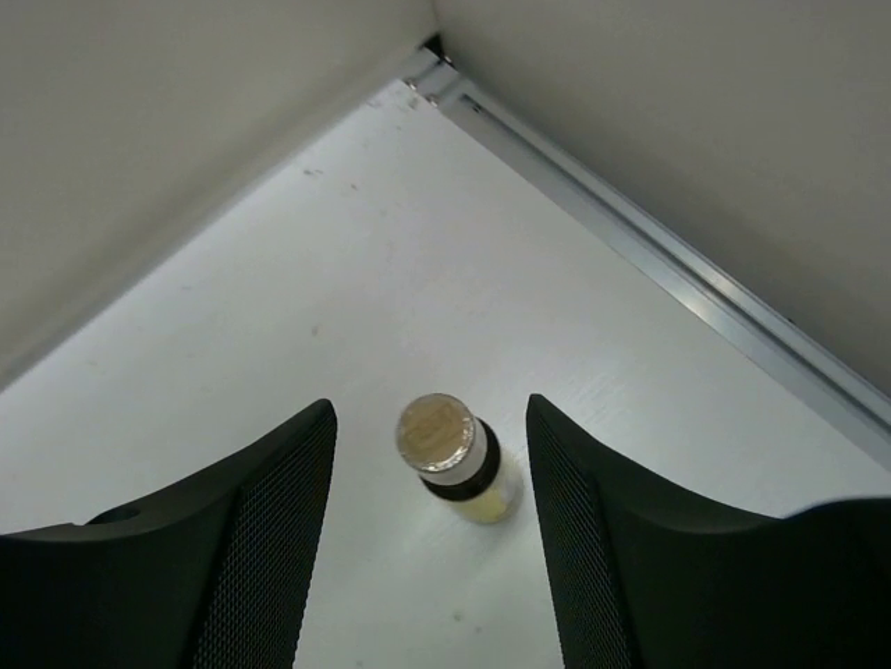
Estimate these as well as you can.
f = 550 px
end effector lateral offset to the grey-lidded jar at (455, 453) ... 0.8 centimeters to the right.
jaw tips to the grey-lidded jar at (455, 453) forward along the gripper's axis ... 0.8 centimeters.
